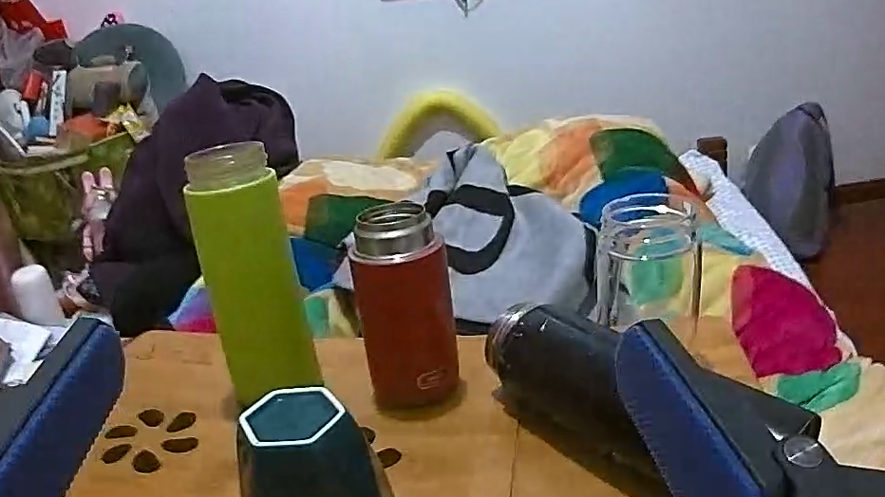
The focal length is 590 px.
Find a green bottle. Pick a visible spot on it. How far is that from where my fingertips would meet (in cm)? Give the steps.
Where the fingertips would meet: pixel (368, 324), depth ≈ 12.9 cm
Green bottle: pixel (233, 185), depth ≈ 35.1 cm
Ahead = object depth - fingertip depth = 35.1 - 12.9 = 22.2 cm
Right of the fingertips ≈ -8.0 cm
Down from the fingertips ≈ -2.2 cm
Straight-line distance = √(ahead² + right² + down²) = √(22.2² + (-8.0)² + (-2.2)²) = 23.7 cm
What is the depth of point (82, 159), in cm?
169.2
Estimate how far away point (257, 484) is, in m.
0.208
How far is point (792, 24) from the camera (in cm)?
149.6
